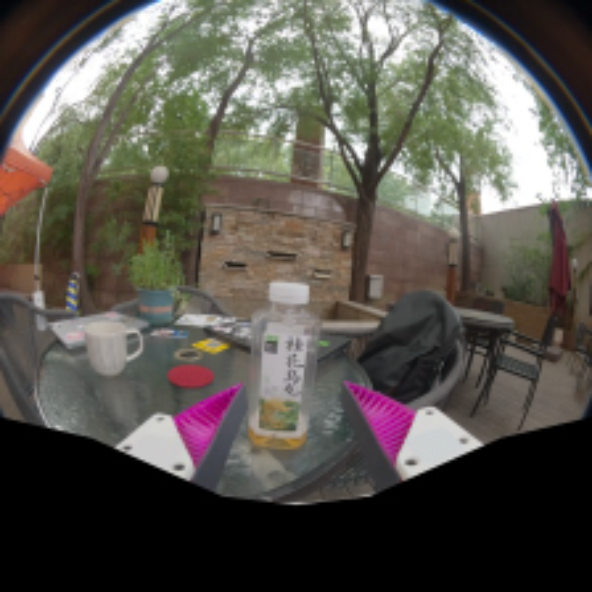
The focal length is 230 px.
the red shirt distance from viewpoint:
Not in view.
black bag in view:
Yes.
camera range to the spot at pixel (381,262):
4.40 m.
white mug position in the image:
(112,342)
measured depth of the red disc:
0.36 m.
